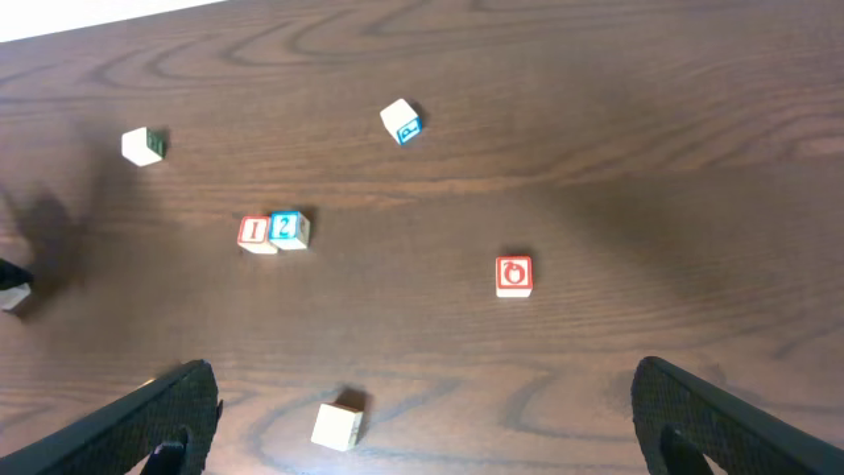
Would the gripper still be short of the block at column 400, row 118 after advancing 200 millimetres in the direction it points? yes
Looking at the image, how far left or right of the fingertips is the block at column 400, row 118 in mm? No need to be exact. left by 22 millimetres
